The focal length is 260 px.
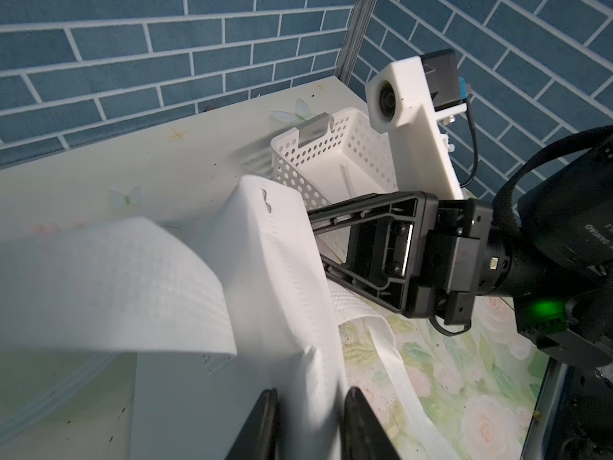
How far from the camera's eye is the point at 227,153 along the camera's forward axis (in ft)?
1.54

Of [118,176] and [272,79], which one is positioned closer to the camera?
[118,176]

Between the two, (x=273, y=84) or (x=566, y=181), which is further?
(x=273, y=84)

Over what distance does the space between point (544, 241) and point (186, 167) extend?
1.482 feet

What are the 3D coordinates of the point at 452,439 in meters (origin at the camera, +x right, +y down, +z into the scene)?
(0.187, 0.251, 0.309)

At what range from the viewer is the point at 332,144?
0.52 metres

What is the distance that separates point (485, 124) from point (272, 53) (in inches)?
19.13

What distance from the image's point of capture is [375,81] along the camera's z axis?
0.511ft

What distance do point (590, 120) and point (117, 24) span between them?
30.34 inches

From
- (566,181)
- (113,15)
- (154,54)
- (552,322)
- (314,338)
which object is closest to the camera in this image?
(314,338)

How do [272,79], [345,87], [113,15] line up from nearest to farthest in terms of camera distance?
[113,15] → [272,79] → [345,87]

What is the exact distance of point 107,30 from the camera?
0.36 meters

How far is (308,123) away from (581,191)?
0.36 meters

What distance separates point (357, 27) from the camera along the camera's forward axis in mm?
664

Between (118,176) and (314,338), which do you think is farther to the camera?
(118,176)

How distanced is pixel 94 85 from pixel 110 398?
0.39 metres

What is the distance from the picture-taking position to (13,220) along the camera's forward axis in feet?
1.08

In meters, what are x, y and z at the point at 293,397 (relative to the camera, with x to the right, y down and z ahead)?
(-0.004, 0.052, 0.082)

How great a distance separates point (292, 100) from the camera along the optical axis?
606 millimetres

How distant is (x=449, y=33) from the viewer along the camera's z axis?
22.01 inches

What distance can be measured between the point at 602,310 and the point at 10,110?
0.62 metres

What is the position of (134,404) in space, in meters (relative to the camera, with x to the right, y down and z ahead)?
(-0.172, 0.164, 0.251)

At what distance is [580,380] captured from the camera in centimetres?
37.7
